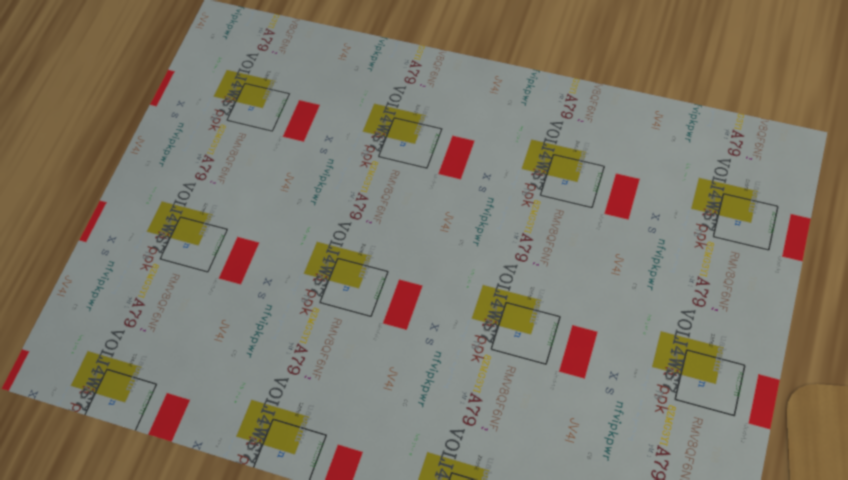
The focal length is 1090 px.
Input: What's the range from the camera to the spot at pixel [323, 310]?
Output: 0.452 meters.
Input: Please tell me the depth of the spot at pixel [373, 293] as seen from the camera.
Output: 0.454 meters.
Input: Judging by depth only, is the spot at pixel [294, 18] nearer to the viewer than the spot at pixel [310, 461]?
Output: No.
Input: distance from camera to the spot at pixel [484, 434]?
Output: 0.422 meters.
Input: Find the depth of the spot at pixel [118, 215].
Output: 0.481 meters.
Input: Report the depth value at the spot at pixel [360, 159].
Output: 0.485 meters.
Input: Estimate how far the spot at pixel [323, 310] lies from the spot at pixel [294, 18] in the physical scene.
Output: 0.156 meters.
